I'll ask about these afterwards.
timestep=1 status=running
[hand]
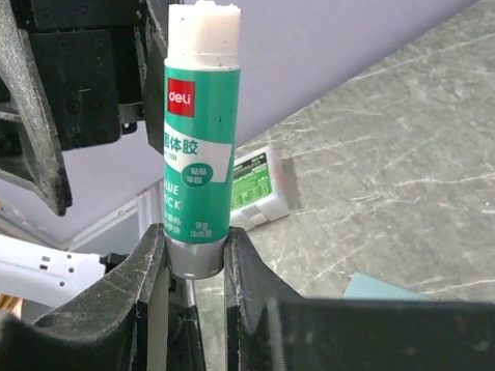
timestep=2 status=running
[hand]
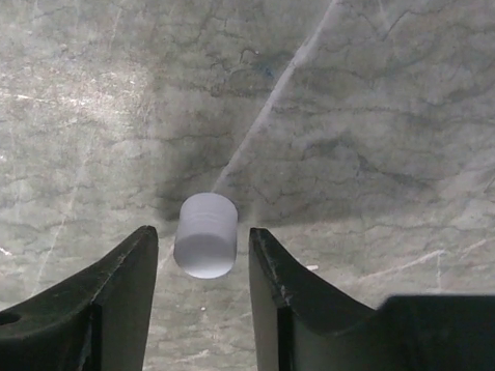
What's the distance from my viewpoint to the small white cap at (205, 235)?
14.0 cm
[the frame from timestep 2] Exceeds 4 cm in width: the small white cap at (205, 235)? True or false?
False
